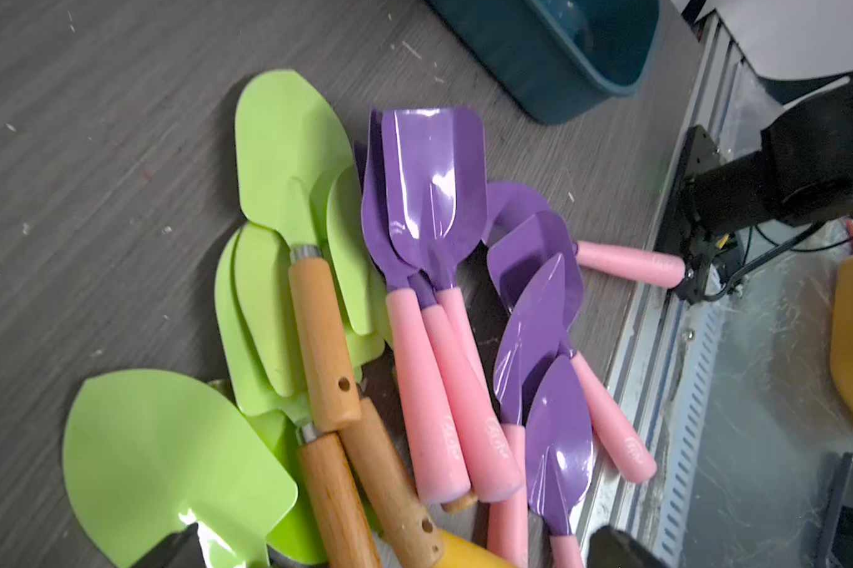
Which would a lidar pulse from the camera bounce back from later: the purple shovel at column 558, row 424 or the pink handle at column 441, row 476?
the purple shovel

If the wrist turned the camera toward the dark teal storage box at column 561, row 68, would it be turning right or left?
right

